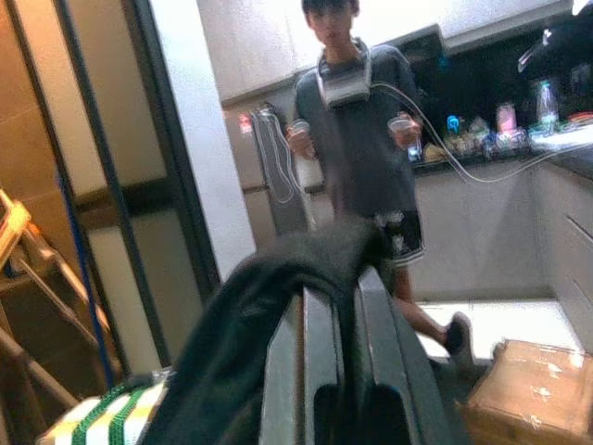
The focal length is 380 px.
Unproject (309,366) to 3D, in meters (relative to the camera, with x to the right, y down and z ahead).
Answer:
(0.003, 0.029, 0.072)

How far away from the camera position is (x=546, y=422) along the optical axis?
884 millimetres

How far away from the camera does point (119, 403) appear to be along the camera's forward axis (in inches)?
15.82

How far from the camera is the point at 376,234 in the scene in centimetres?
11.5

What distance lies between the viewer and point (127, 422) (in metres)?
0.36

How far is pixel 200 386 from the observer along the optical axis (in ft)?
0.33

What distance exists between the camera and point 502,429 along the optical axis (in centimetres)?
89.5

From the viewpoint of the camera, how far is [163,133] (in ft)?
3.11

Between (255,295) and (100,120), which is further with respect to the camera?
(100,120)

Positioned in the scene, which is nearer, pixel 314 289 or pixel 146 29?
pixel 314 289

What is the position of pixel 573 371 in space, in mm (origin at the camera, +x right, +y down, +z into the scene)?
(751, 423, 1007)

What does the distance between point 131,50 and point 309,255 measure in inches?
38.89

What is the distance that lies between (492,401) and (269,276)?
114.8 cm

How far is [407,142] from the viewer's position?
1.14m

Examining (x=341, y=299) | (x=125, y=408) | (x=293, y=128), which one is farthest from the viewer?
(x=293, y=128)

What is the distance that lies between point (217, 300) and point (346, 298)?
41 mm

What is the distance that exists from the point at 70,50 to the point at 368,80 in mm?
818
